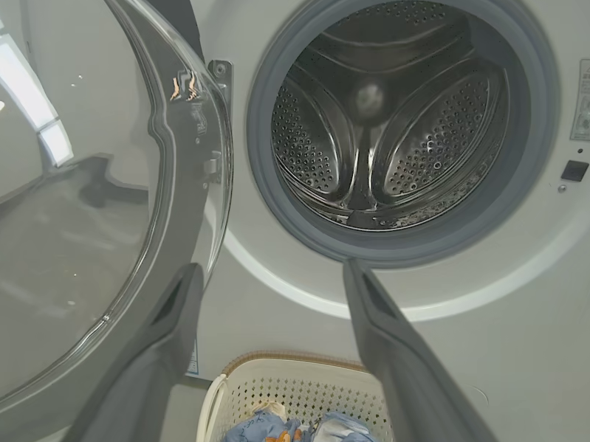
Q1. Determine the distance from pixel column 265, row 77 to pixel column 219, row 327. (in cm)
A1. ~35.5 cm.

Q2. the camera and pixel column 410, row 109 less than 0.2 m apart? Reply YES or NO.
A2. NO.

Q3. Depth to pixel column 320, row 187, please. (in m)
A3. ~0.471 m.

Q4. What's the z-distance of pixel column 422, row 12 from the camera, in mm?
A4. ~371 mm.

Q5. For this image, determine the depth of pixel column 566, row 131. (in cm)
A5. ~40.1 cm.

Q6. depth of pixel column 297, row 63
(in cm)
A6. ~40.4 cm.

